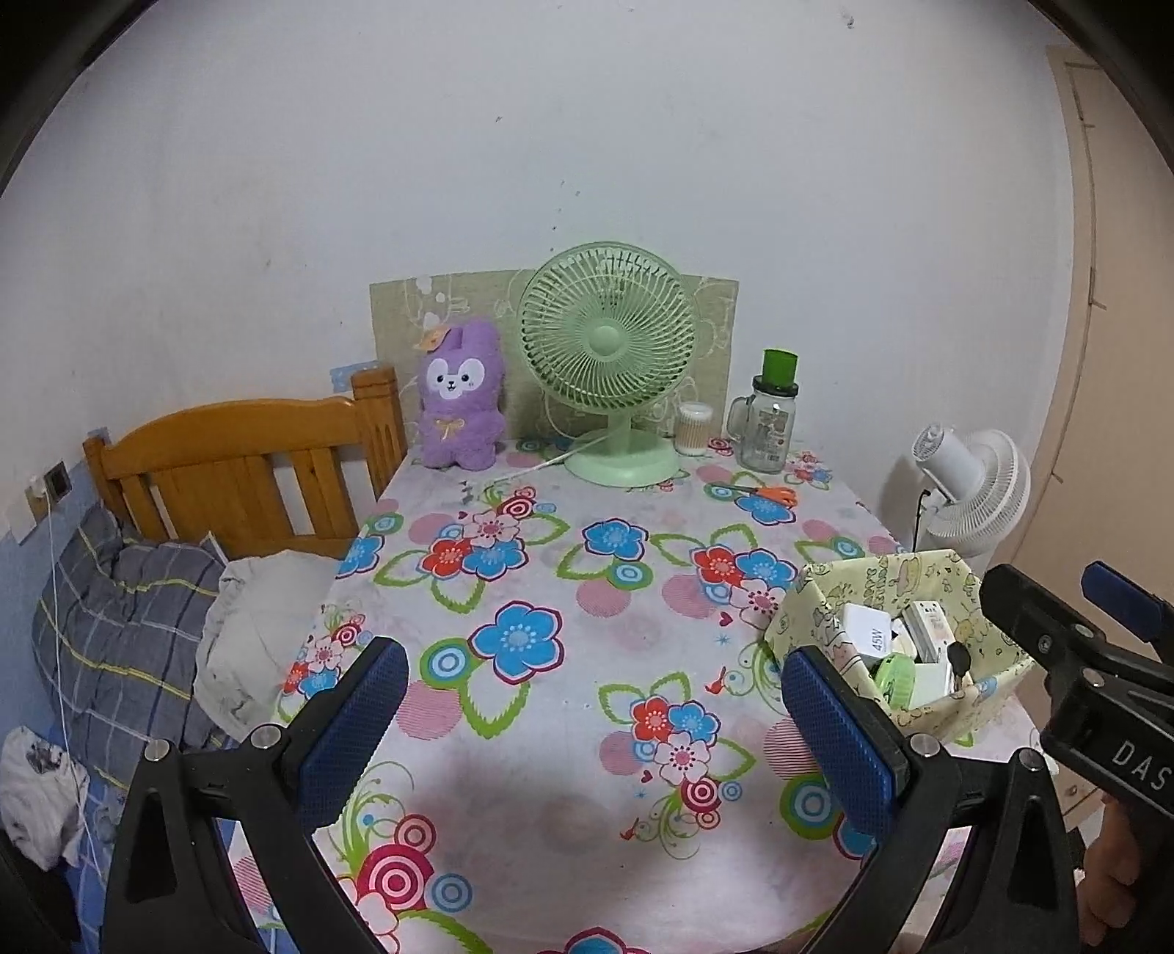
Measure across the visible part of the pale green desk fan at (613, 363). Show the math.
Physical size ≈ 19.5 cm
Endpoints: (525, 359), (686, 368)
Size in the image = √((686 − 525)² + (368 − 359)²) = 161 px
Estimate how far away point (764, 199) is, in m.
0.565
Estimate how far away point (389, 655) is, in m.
0.099
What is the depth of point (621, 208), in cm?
57.3
